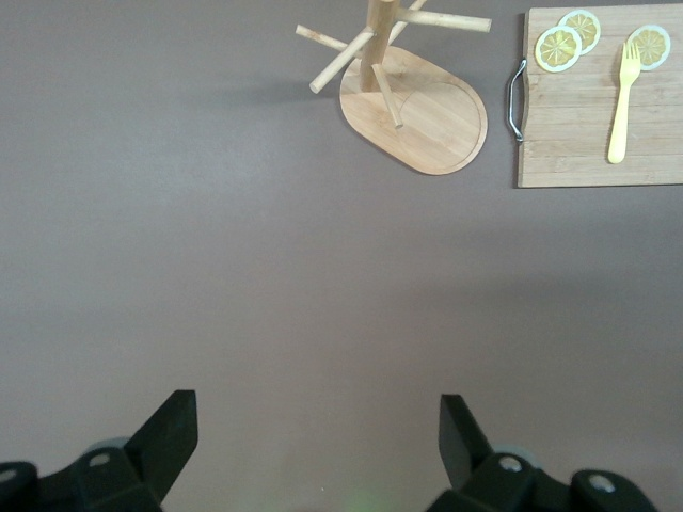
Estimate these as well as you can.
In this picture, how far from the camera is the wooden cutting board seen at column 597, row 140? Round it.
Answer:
~58 centimetres
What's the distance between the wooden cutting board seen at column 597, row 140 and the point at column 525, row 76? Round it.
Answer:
~14 centimetres
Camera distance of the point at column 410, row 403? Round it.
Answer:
~66 centimetres
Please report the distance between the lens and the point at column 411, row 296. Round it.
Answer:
~63 centimetres
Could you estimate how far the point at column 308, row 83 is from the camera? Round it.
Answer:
~58 centimetres
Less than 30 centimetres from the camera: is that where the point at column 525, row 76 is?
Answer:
nope
